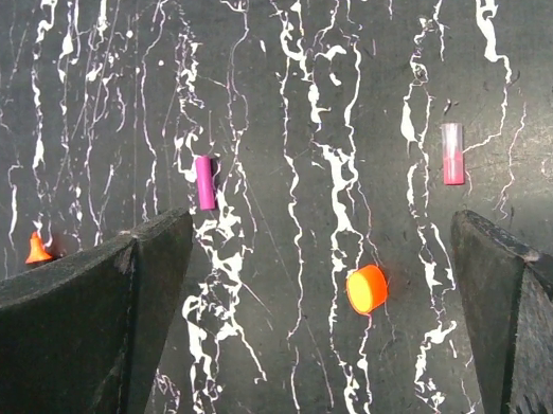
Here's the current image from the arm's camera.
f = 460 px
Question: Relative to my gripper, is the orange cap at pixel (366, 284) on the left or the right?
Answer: right

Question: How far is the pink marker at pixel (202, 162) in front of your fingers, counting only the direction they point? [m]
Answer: ~0.153m

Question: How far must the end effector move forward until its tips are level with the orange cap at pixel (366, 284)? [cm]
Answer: ~4.4cm

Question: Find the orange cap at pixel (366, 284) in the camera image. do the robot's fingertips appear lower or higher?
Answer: higher

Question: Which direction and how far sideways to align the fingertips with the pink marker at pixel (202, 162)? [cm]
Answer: left: 10.1cm

